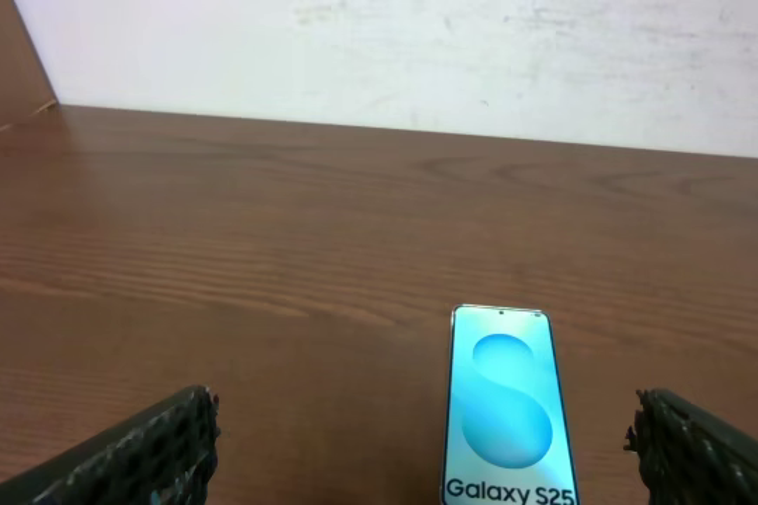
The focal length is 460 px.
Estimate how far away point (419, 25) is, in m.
0.54
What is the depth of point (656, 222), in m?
0.46
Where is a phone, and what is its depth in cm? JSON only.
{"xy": [507, 450], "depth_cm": 24.6}
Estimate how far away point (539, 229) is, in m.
0.43
